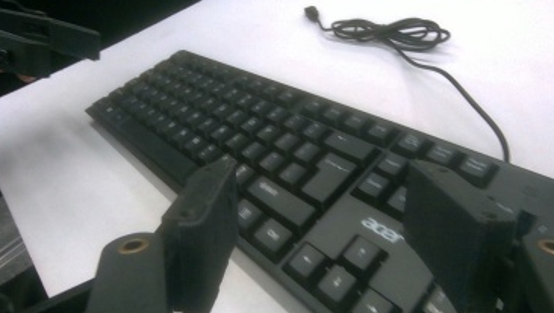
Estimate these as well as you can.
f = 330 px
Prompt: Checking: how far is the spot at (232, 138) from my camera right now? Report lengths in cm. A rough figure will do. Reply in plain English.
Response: Looking through the camera, the spot at (232, 138) is about 24 cm away.

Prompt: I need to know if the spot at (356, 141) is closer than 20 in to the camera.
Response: Yes.

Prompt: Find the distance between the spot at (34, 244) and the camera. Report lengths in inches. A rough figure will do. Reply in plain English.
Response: Looking through the camera, the spot at (34, 244) is about 9 in away.

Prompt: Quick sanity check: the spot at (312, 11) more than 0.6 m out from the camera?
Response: No.

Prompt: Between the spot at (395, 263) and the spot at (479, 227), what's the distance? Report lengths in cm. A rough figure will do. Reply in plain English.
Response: The segment joining the spot at (395, 263) and the spot at (479, 227) has a length of 9 cm.

